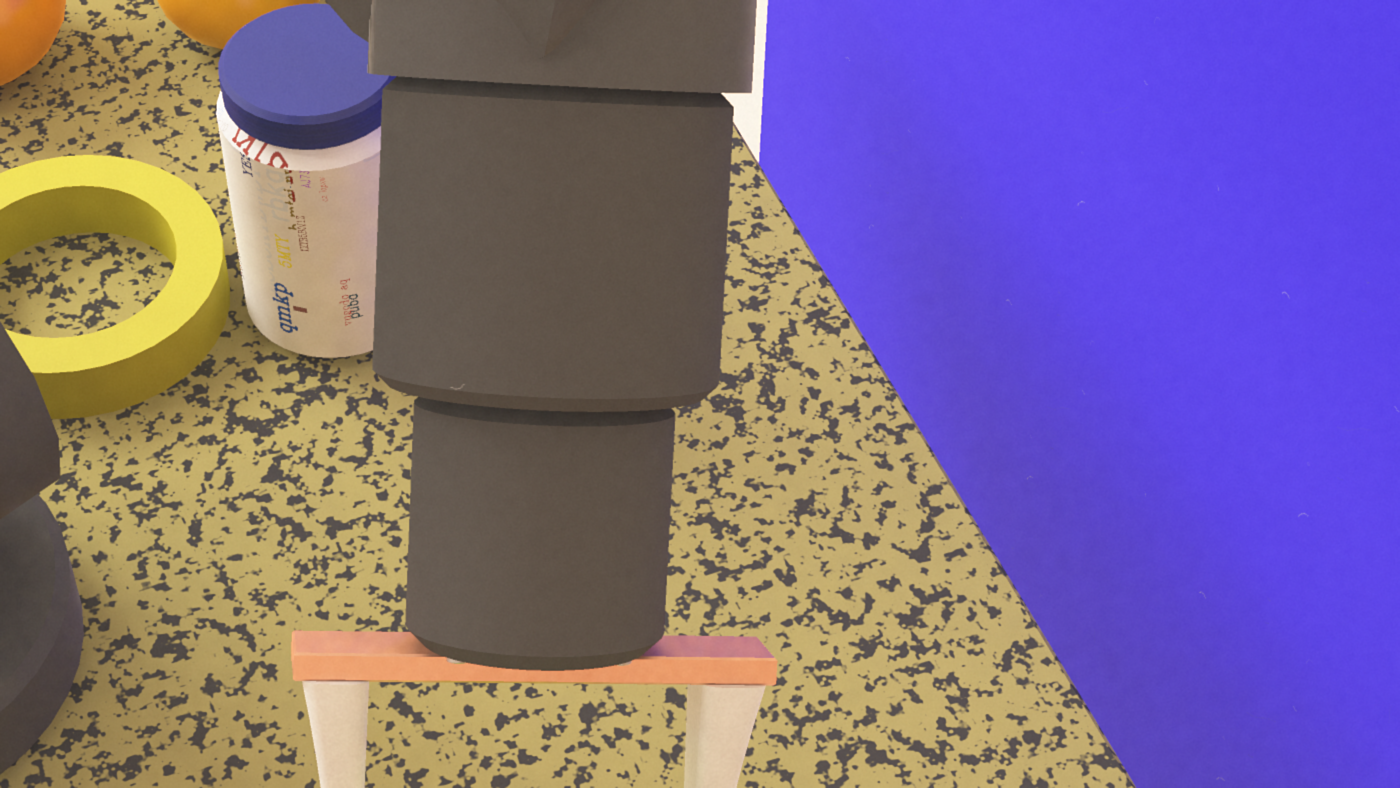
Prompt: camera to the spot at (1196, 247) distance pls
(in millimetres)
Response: Somewhere near 988 mm.

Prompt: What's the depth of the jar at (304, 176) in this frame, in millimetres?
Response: That's 850 mm.

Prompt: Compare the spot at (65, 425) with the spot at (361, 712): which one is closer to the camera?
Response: The spot at (361, 712) is closer to the camera.

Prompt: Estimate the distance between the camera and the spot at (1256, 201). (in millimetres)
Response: I'd estimate 934 mm.

